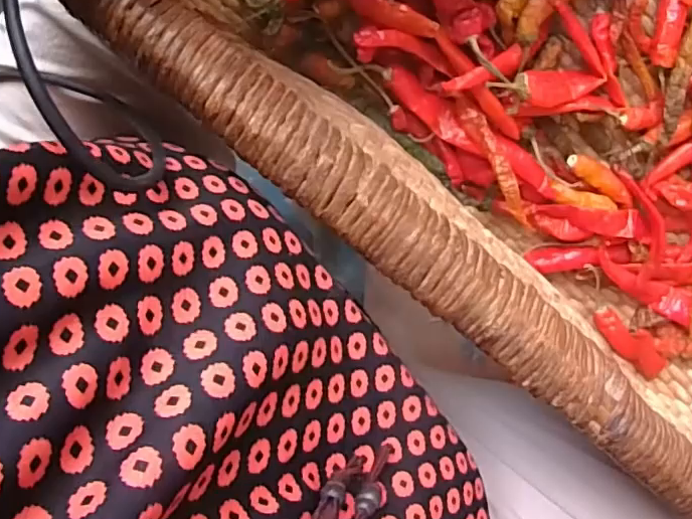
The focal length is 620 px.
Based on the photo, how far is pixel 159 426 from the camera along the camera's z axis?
149 millimetres

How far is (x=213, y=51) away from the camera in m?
0.223

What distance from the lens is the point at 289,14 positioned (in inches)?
11.68

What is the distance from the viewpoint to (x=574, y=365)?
0.248m

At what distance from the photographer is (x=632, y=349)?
338 millimetres

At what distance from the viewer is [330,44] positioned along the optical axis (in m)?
0.310
